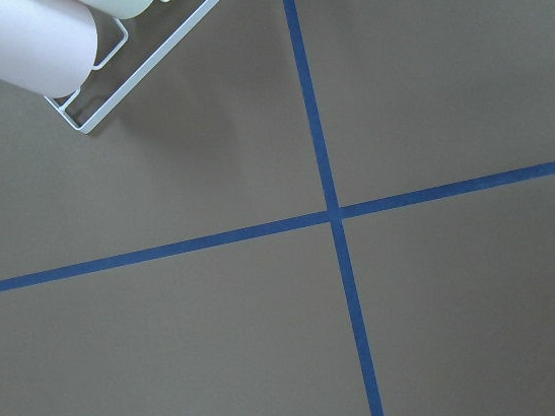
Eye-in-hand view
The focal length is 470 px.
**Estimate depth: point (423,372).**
0.372 meters.

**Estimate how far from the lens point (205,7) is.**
0.413 meters.

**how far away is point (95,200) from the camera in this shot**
0.417 meters.

